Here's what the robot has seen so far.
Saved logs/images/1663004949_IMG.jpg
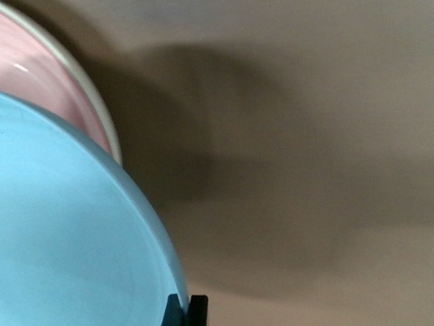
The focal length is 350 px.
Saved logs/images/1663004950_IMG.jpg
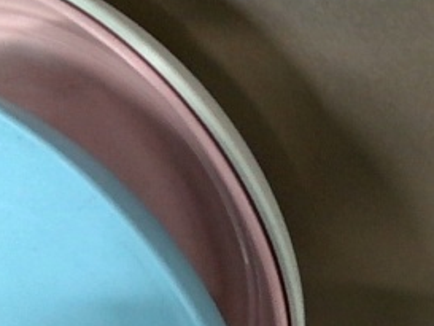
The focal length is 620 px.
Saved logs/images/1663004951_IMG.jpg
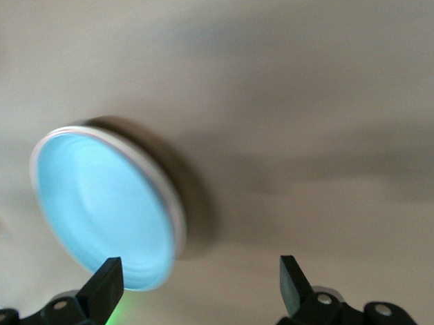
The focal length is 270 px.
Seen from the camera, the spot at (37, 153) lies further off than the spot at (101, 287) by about 169 mm.
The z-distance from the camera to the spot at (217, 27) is 190 mm.
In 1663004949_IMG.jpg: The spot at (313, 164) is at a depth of 211 mm.
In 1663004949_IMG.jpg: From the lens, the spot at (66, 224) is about 178 mm away.
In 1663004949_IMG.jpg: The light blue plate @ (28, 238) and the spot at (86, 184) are 62 mm apart.
